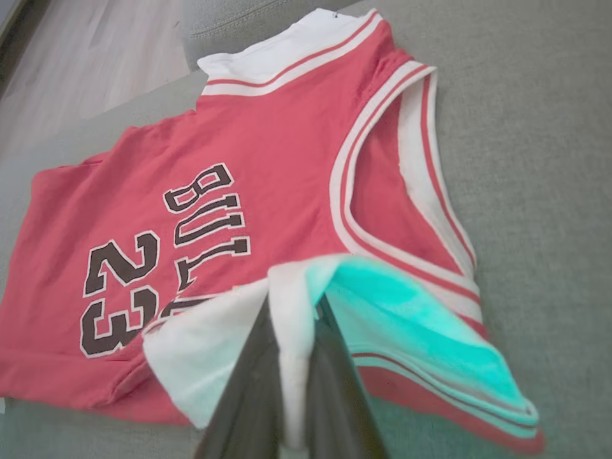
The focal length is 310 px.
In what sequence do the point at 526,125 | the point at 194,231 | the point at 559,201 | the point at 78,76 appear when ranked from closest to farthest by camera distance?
1. the point at 559,201
2. the point at 526,125
3. the point at 194,231
4. the point at 78,76

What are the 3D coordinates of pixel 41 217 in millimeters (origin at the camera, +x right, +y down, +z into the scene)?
(-260, -13, 294)

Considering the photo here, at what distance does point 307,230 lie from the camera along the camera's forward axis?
18.1 centimetres

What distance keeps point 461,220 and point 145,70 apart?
1343 millimetres

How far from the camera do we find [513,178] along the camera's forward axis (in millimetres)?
169

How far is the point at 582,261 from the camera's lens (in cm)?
14.4

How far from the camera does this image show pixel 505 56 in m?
0.201

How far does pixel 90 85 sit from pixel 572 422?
171.2cm

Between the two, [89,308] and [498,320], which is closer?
[498,320]

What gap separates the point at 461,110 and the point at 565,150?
5.8cm

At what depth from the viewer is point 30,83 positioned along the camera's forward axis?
64.19 inches

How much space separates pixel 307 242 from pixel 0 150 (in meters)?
2.014

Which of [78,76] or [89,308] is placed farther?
[78,76]

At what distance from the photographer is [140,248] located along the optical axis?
235mm

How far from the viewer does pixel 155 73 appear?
113.1 cm

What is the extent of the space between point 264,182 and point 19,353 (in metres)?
0.220

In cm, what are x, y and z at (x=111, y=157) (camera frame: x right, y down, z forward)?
(-16.8, -6.2, 26.7)

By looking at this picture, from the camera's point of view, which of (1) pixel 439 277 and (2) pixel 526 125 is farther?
(2) pixel 526 125

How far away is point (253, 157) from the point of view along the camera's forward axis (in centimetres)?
22.1

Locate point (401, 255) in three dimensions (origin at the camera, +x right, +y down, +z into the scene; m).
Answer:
(0.045, 0.013, 0.151)

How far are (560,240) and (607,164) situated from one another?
0.046 m

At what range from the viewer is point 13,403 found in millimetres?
244

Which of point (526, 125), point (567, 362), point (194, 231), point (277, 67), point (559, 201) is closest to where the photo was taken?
point (567, 362)
